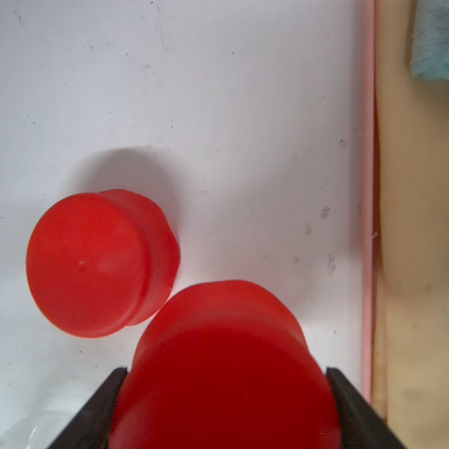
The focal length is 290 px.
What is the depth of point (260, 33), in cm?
15.2
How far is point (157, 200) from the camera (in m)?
0.16
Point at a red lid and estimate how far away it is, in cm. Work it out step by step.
Location: (225, 391)
Edges: (126, 379), (326, 379)
Size in the image = 326 − 126 = 200 px
Real size ≈ 5.3 cm
Depth = focal length × real size ÷ size in the image = 290 × 5.3 ÷ 200 = 7.7 cm
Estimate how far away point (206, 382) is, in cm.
7.1
